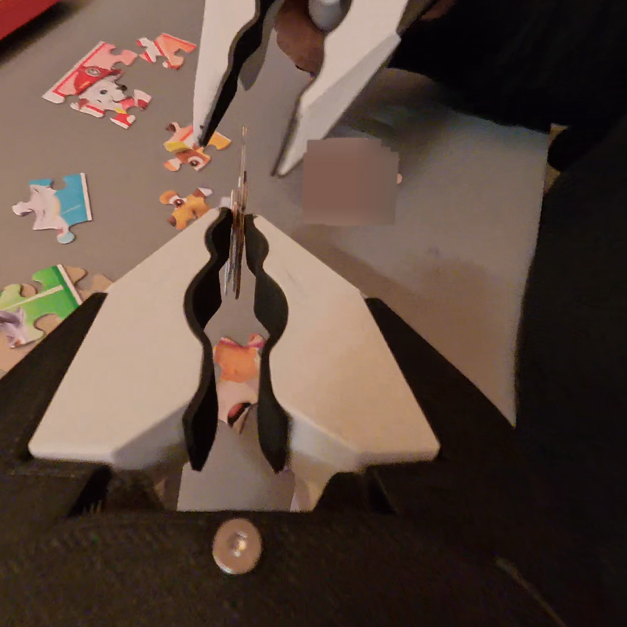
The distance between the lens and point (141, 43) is 30.0 cm.
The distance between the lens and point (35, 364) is 7.3 cm.
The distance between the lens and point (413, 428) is 7.5 cm.
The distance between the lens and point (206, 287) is 10.0 cm.
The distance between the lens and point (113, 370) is 7.5 cm.
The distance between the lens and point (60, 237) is 21.8 cm.
